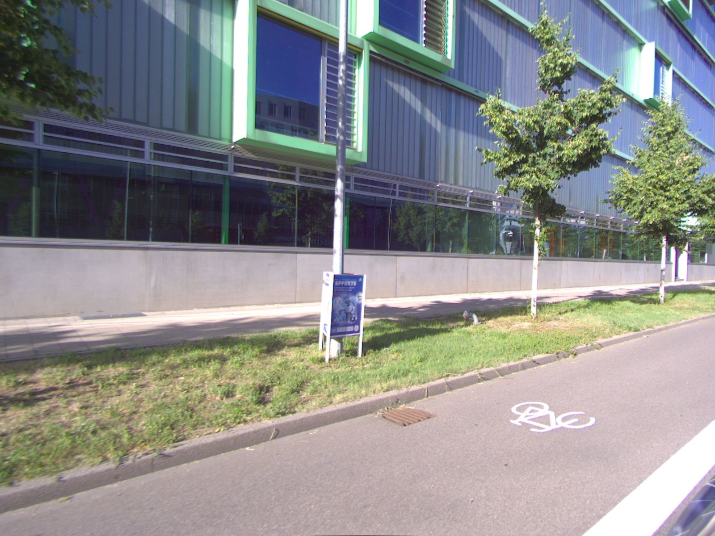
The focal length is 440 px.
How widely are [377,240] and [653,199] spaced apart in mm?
10401

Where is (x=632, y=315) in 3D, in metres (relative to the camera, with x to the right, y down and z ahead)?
(7.22, 1.19, 11.57)

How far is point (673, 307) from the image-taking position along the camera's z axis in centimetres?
1370

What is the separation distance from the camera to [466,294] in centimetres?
1525

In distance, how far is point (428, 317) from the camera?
1003 centimetres

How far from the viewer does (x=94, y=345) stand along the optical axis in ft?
20.9

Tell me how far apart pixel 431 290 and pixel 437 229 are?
8681 mm

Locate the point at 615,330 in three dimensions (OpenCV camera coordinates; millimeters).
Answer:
(5448, 1273, 9316)

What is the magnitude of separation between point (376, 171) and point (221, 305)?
240 inches

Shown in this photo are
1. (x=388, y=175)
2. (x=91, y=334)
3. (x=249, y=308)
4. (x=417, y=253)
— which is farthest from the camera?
(x=417, y=253)

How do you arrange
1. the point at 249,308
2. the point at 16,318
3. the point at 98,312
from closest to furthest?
the point at 16,318 → the point at 98,312 → the point at 249,308

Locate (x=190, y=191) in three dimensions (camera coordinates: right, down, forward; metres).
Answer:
(-3.79, -1.68, 10.13)

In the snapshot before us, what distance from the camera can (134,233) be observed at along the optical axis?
945cm

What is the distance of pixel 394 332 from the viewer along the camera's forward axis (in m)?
7.91

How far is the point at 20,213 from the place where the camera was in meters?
8.28

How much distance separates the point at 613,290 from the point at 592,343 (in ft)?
44.1

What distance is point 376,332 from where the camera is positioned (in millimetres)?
8047

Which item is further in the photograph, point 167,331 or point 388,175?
point 388,175

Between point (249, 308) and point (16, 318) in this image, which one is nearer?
point (16, 318)

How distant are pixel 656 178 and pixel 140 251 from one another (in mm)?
15971

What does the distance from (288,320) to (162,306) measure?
3.11m

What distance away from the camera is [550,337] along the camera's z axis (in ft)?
26.6
